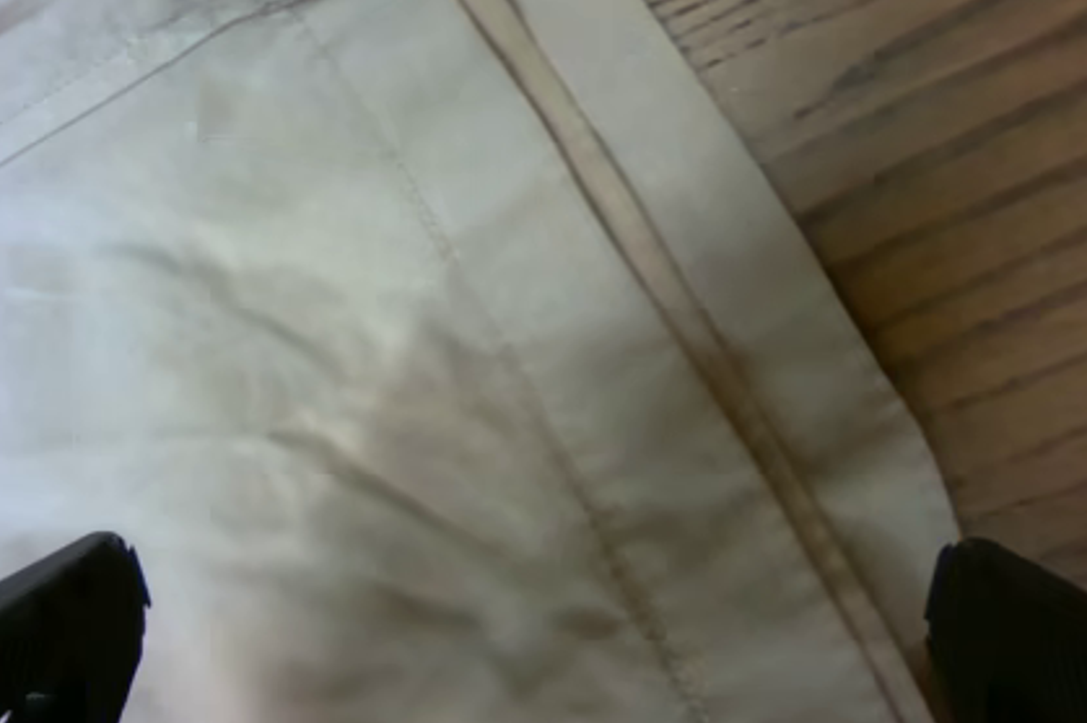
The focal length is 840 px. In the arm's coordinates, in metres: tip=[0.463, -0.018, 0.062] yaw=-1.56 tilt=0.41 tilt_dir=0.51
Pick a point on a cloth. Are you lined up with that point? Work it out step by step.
Cloth: at (263, 255)
Where the gripper would land: (608, 428)
Offset right in the picture ≈ -0.074 m
Offset up in the picture ≈ 0.032 m
Picture right, in the arm's axes = (cos(yaw), sin(yaw)) = (cos(-1.56), sin(-1.56)) = (0.011, -1.000)
Picture up, in the arm's axes = (-sin(yaw), cos(yaw)) = (1.000, 0.011)
Move = offset right × picture right + offset up × picture up = -0.074 × (0.011, -1.000) + 0.032 × (1.000, 0.011) = (0.031, 0.074) m
Target = tip + move = (0.463, -0.018) + (0.031, 0.074) = (0.494, 0.056) m
Distance to move = √(0.031² + 0.074²) = 0.080 m
Lined up (within 0.02 m)? 0.080 ≥ 0.02, so no
